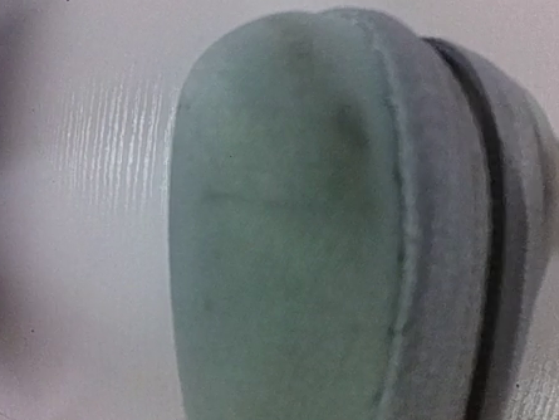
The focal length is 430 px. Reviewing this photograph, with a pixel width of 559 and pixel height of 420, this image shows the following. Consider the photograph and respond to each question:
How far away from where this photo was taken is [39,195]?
18.4 centimetres

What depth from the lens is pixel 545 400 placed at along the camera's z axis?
101 millimetres

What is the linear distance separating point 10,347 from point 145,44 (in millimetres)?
184

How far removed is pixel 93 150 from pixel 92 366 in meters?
0.096

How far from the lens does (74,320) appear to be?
0.585 feet

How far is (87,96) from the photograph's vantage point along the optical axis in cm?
16.8

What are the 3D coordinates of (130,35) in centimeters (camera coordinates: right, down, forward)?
(-6.1, -6.9, 15.7)

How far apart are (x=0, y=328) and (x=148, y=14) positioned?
193 millimetres

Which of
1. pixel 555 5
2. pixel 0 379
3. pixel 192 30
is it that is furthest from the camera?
pixel 0 379

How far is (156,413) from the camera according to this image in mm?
161

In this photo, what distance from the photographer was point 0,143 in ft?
0.656

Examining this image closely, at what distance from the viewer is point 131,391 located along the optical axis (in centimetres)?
16.6

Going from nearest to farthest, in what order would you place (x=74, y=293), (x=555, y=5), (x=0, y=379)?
(x=555, y=5) → (x=74, y=293) → (x=0, y=379)

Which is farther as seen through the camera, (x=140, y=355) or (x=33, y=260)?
(x=33, y=260)

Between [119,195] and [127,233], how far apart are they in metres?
0.015

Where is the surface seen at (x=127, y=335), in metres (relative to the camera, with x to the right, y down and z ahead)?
(-0.062, 0.051, 0.164)

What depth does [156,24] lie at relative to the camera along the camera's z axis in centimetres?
15.1

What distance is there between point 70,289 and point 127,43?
11.0cm

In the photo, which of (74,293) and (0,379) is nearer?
(74,293)

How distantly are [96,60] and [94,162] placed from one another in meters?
0.044

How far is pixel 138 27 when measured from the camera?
0.508 feet

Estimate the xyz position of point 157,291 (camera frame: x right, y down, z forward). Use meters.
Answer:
(-0.046, 0.030, 0.155)

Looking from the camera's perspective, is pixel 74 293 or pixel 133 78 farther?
pixel 74 293
